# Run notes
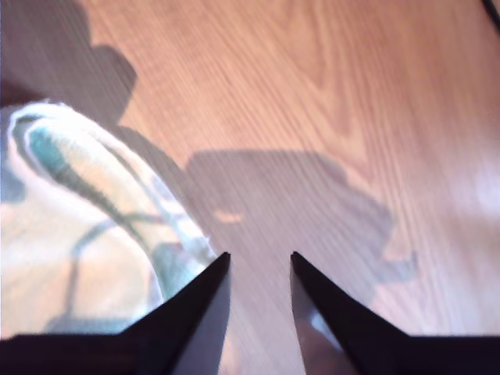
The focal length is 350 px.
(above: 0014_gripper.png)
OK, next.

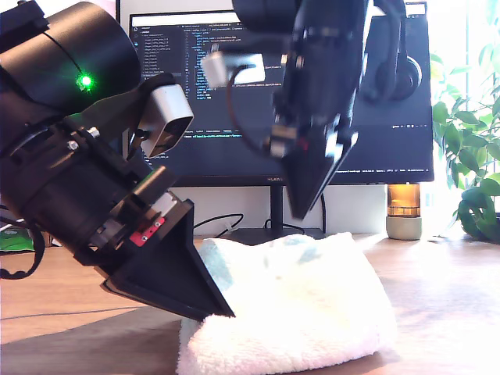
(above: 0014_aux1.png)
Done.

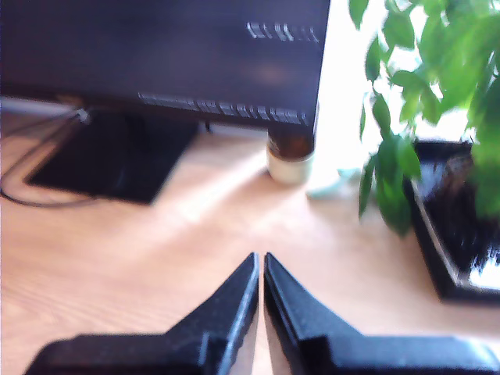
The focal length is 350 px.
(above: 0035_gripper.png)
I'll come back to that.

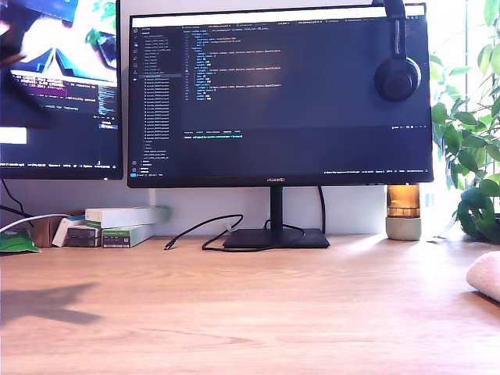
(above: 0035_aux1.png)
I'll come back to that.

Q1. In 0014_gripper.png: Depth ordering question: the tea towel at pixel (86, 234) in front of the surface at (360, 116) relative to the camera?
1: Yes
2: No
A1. 1

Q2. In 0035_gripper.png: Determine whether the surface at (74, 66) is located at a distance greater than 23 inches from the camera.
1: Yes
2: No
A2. 2

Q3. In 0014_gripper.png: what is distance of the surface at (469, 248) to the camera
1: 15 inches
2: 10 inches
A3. 2

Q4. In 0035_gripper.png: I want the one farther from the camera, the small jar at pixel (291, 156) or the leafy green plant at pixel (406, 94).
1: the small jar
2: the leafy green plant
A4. 1

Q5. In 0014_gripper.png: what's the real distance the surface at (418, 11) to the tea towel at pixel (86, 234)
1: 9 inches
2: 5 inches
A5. 1

